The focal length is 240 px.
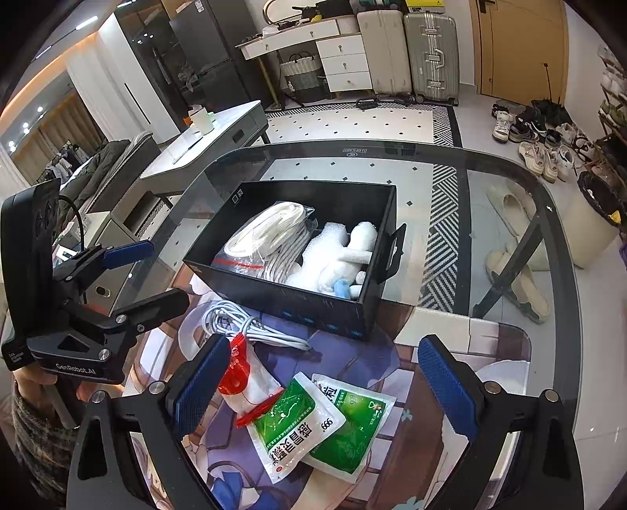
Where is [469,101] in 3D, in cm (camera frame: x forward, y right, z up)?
(124.6, 110.5, 130.8)

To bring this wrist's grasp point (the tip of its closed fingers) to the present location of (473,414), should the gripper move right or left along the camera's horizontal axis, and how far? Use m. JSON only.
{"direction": "right", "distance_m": 0.046}

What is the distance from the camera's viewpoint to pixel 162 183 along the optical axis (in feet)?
3.08

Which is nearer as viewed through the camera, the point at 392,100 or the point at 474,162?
the point at 474,162

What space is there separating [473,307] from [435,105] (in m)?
1.48

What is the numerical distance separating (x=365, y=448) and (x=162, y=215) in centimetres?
168.9

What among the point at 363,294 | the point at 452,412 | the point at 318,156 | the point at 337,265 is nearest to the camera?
the point at 452,412

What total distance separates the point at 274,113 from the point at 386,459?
2246 millimetres

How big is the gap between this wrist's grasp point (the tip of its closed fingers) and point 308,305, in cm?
4.6

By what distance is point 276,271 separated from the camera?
22.2 centimetres

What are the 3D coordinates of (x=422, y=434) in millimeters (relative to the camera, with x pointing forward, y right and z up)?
(147, 77, -128)

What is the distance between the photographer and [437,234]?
0.71 meters

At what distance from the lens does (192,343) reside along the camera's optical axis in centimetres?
23.8

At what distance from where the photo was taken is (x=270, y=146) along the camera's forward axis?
0.44 metres

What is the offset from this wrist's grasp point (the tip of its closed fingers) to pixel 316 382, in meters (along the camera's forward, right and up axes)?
(0.050, -0.008, -0.052)

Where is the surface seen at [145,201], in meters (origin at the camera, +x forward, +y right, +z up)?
(1.438, -1.414, 0.550)

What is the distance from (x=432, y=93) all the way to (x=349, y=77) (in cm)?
61.3

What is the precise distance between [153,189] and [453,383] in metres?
1.45

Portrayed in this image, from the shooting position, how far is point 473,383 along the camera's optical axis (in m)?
0.07

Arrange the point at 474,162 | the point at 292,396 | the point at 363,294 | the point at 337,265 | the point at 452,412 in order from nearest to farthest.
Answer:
the point at 452,412
the point at 363,294
the point at 292,396
the point at 337,265
the point at 474,162

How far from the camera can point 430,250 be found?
2.249 ft

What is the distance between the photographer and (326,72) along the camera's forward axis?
1.35 metres

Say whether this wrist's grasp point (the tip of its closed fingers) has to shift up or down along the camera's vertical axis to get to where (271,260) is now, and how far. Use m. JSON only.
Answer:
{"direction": "up", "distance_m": 0.047}

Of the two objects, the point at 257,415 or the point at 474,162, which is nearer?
the point at 257,415

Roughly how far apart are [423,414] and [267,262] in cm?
19.0

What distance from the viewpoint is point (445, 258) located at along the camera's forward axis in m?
0.66

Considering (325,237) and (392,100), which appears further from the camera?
(392,100)
